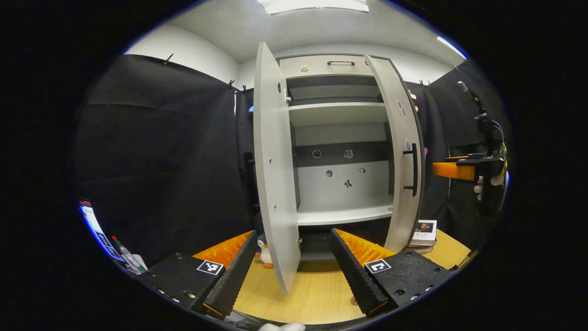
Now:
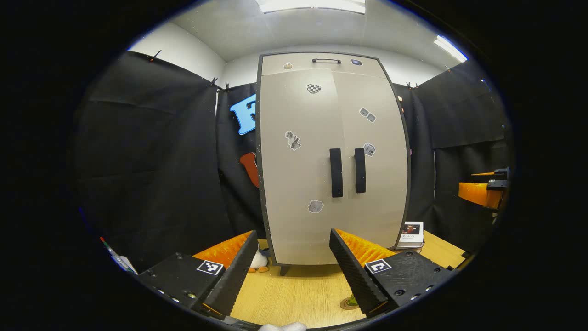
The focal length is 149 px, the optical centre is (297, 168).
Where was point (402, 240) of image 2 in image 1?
[415, 238]
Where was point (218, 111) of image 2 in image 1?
[237, 112]
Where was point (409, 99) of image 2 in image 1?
[423, 97]
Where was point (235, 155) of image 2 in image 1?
hidden
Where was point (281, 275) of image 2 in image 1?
[298, 270]
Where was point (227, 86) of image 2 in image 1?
[244, 88]
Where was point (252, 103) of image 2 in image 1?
hidden
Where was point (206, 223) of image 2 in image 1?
[225, 220]
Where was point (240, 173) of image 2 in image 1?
hidden
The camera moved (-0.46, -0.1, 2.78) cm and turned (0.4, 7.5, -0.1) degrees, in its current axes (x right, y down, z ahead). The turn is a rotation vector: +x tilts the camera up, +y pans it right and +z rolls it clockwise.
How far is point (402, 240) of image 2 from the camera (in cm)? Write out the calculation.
In image 1: (415, 238)
Lens distortion: too large to triangulate
Depth by eye: about 48.9 cm
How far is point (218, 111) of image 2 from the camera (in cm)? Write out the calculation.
In image 1: (237, 112)
Lens distortion: too large to triangulate
Depth by eye: about 96.7 cm
